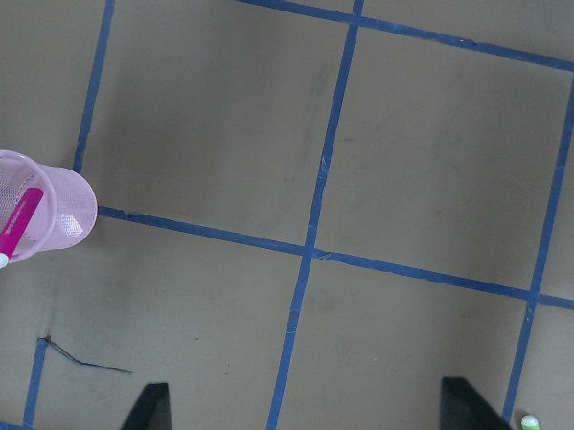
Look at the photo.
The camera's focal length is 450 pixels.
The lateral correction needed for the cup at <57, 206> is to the left.
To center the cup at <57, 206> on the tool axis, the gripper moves 0.181 meters to the left and 0.057 meters up.
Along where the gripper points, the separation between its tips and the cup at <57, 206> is 0.196 meters.
